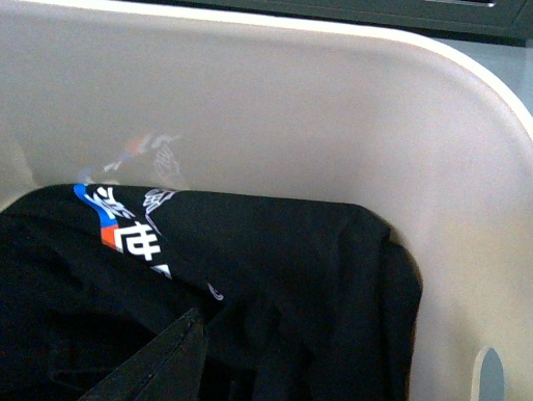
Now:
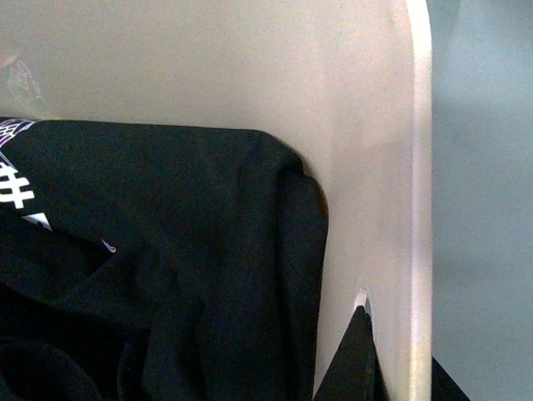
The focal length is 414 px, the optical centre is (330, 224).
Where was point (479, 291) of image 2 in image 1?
out of view
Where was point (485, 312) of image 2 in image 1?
out of view
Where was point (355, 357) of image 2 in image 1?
on the gripper
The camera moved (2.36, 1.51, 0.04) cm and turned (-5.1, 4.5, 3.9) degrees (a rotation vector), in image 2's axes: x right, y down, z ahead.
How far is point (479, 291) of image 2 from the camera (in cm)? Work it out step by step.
Same point in image 1: out of view, so can't triangulate
Depth by eye ≈ 34.0 cm
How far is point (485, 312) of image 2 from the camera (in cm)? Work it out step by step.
Same point in image 1: out of view, so can't triangulate
Depth by eye ≈ 33.8 cm
